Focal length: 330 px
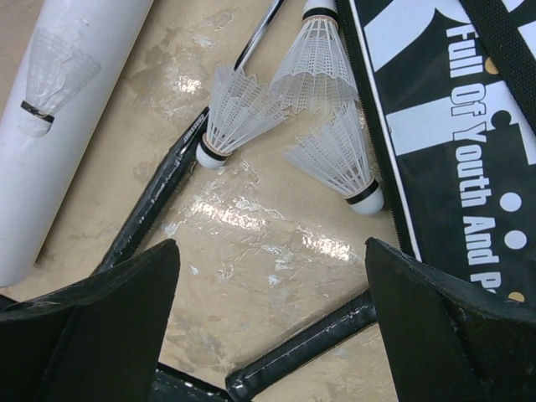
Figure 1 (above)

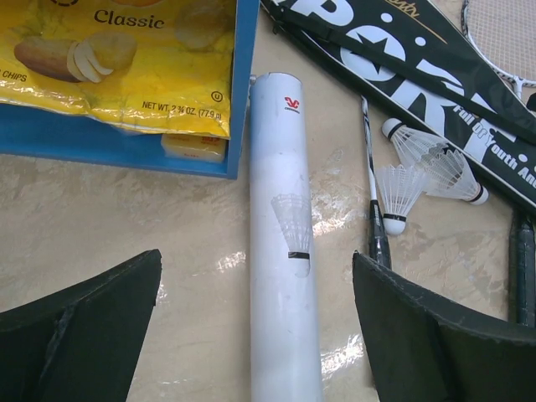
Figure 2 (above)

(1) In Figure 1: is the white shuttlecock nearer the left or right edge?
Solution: left
